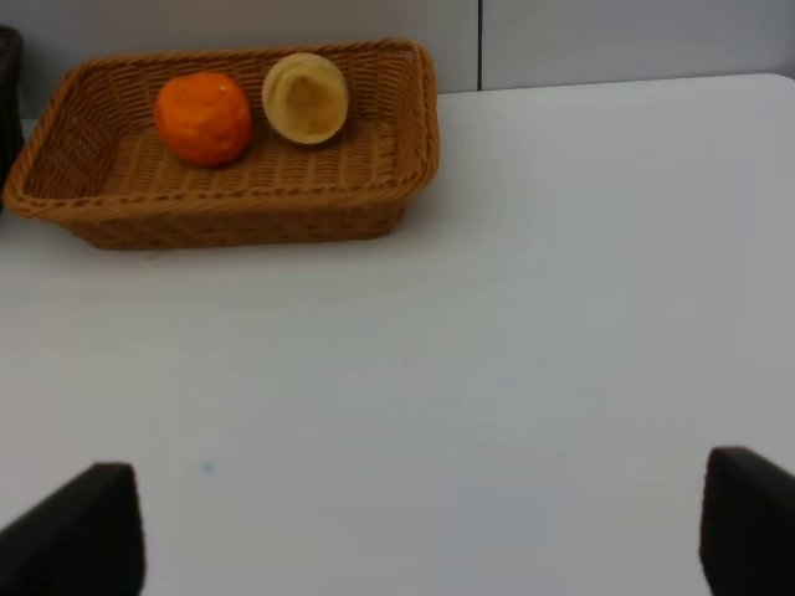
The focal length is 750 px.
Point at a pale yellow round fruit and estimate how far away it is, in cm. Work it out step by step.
Location: (303, 97)
Edge pixels: (305, 54), (305, 144)
Span in pixels = 144 − 54 = 90 px
Actual span ≈ 6.7 cm
Distance = focal length × actual span / span in pixels = 750 × 6.7 / 90 = 55.8 cm
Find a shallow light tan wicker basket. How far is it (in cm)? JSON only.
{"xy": [222, 224], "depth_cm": 52.4}
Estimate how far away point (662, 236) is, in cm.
52.8
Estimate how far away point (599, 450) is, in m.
0.417
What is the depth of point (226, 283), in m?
0.532
